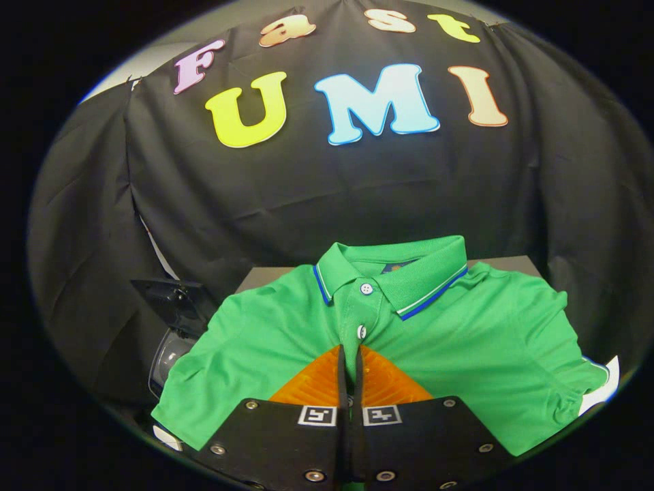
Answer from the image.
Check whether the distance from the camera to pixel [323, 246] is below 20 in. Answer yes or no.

No

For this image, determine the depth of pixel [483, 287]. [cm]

Roughly 18.0 cm from the viewpoint.

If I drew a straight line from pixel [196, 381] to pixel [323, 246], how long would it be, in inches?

~27.3 in

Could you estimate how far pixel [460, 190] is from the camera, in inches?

Close to 24.0 in.

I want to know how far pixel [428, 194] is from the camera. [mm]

Its depth is about 644 mm.

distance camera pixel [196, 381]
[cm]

Roughly 14.1 cm from the viewpoint.

